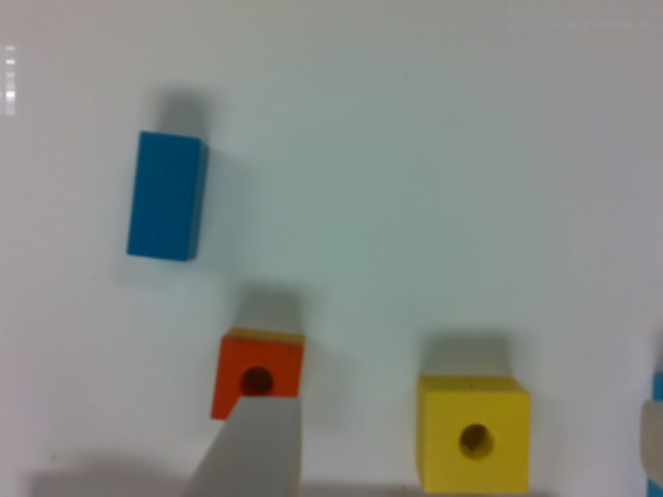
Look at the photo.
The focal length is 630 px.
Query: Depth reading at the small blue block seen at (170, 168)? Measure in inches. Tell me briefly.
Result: Its depth is about 12.0 in.
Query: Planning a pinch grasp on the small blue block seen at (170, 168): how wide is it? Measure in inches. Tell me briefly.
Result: That'd be about 1.2 in.
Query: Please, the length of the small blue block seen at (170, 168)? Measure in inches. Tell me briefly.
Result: Looks like 2.4 in.
